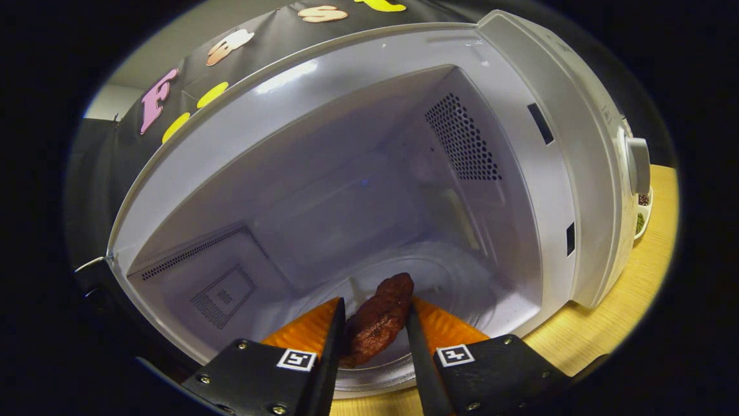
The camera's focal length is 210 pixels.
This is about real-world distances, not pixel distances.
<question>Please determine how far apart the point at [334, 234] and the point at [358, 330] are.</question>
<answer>0.233 metres</answer>
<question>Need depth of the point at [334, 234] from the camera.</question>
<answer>0.326 metres</answer>
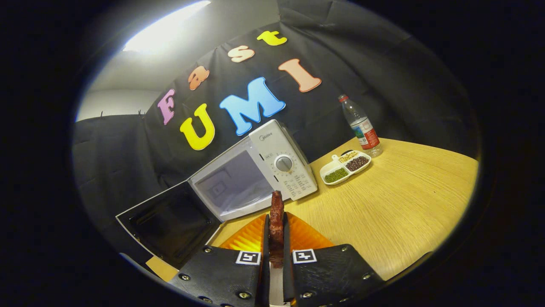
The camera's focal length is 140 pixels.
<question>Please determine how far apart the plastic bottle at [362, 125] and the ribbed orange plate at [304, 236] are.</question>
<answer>0.364 metres</answer>
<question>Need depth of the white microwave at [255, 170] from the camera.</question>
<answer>0.372 metres</answer>
